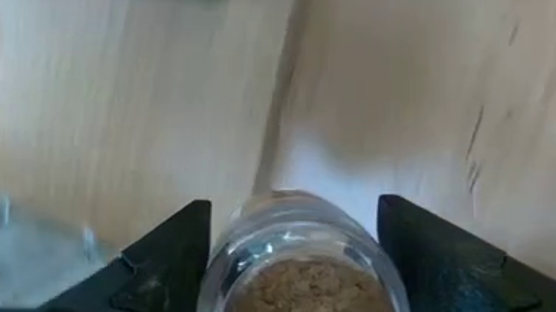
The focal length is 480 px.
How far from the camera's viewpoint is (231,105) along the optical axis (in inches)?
7.08

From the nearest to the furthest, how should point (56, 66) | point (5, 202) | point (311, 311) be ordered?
point (311, 311) → point (56, 66) → point (5, 202)

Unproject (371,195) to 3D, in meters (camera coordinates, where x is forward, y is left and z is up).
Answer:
(0.218, -0.042, -0.017)

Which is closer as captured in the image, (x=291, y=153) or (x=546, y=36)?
(x=546, y=36)

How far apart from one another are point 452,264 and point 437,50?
0.482 feet

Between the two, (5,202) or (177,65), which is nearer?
(177,65)

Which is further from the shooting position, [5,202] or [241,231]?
[5,202]

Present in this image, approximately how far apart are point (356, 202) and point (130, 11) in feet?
0.419

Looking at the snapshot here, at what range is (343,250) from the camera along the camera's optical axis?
0.084 m

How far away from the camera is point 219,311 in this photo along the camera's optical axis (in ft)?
0.255

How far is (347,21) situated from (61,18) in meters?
0.121

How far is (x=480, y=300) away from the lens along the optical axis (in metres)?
0.065

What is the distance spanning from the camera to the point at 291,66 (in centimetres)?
21.6

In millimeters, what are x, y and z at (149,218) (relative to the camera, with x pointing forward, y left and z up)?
(198, 54, -26)

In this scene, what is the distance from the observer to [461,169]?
0.681 ft

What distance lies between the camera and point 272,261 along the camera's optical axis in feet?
0.262

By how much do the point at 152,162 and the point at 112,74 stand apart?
39mm

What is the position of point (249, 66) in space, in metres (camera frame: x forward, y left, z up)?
(0.175, 0.011, 0.033)

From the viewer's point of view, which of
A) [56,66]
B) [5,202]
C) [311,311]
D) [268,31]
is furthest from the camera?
[5,202]

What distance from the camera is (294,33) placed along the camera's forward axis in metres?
0.212

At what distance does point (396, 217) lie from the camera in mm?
94

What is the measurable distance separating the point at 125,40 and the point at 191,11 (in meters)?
0.031
